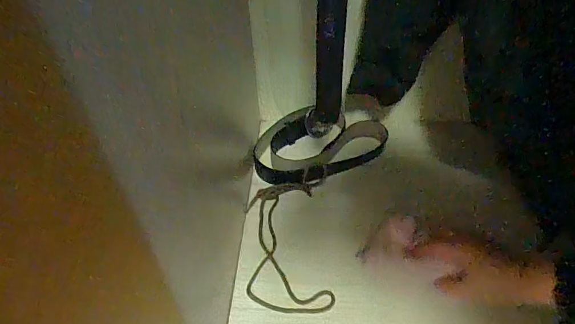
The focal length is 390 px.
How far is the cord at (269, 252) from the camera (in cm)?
57.1
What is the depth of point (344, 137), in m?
0.685
